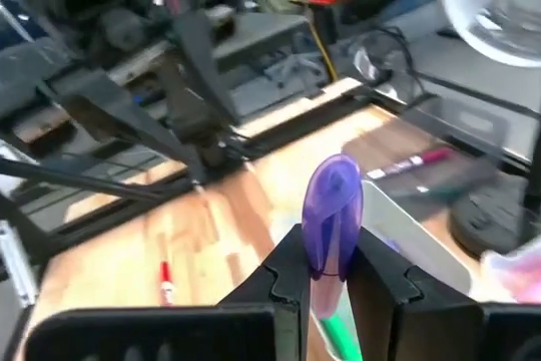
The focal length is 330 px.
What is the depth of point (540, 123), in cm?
31.9
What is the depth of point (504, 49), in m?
0.260
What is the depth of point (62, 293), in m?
0.527
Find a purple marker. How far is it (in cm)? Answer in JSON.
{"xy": [334, 201], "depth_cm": 7.9}
